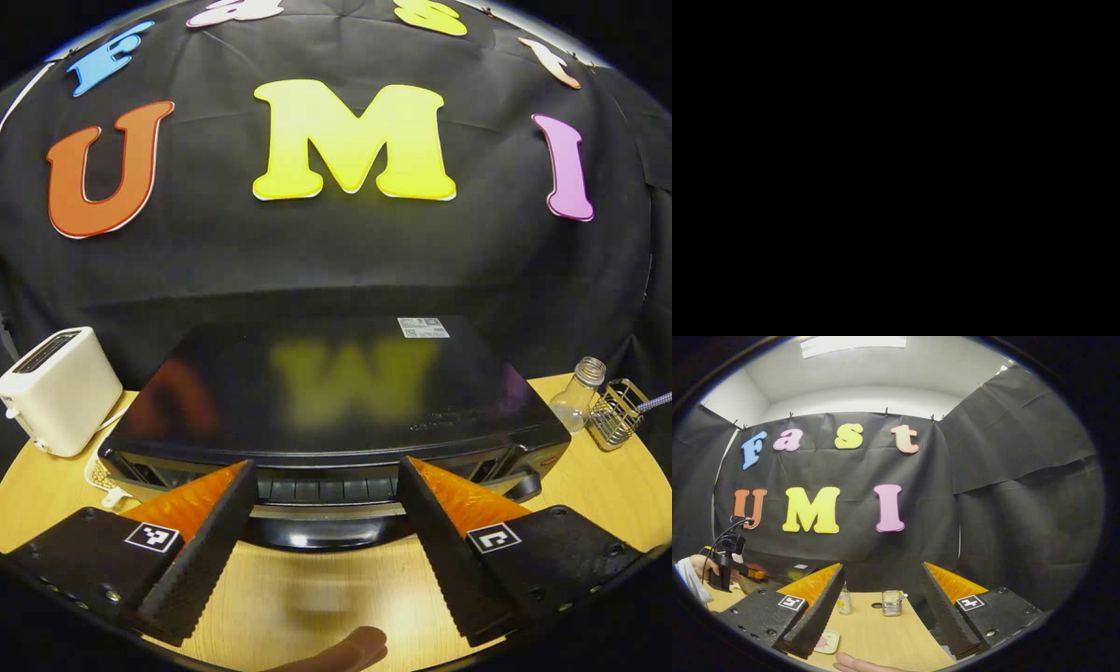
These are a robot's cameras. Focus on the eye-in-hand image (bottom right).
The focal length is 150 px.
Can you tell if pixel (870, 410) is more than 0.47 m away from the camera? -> Yes.
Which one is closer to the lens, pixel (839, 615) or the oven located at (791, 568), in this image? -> pixel (839, 615)
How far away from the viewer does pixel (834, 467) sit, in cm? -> 84.9
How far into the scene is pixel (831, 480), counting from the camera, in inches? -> 32.7
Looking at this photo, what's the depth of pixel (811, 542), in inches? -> 28.3
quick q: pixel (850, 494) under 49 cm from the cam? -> No.
